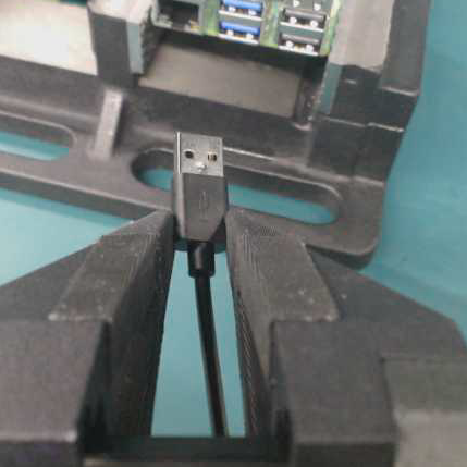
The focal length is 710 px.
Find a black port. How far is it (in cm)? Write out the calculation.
Position in the image: (177, 13)
Endpoints: (159, 11), (198, 17)
Apparent size = √((198 − 159)² + (17 − 11)²) = 39 px
True size ≈ 1.3 cm
Distance from the camera = focal length × true size ÷ apparent size = 710 × 1.3 ÷ 39 = 23.7 cm
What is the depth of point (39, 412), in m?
0.071
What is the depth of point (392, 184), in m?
0.267
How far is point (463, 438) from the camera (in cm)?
6.9
